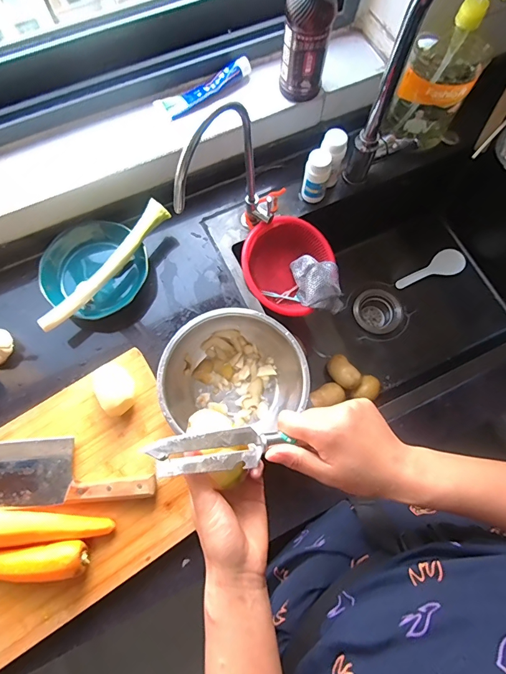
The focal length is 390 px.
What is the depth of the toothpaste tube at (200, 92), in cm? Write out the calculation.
Opposite edges: (162, 111), (250, 65)
Physical size parallel to the image plane ≈ 16.5 cm
Apparent size = √((250 − 162)² + (111 − 65)²) = 99 px
Depth = focal length × physical size ÷ apparent size = 390 × 16.5 ÷ 99 = 65.0 cm
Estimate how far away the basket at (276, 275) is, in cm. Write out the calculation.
Opposite edges: (287, 216), (287, 317)
Physical size parallel to the image plane ≈ 17.8 cm
Apparent size = 317 − 216 = 101 px
Depth = focal length × physical size ÷ apparent size = 390 × 17.8 ÷ 101 = 68.7 cm
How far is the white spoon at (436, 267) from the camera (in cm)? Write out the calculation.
Opposite edges: (394, 283), (466, 263)
Physical size parallel to the image plane ≈ 16.9 cm
Apparent size = √((466 − 394)² + (283 − 263)²) = 75 px
Depth = focal length × physical size ÷ apparent size = 390 × 16.9 ÷ 75 = 87.9 cm
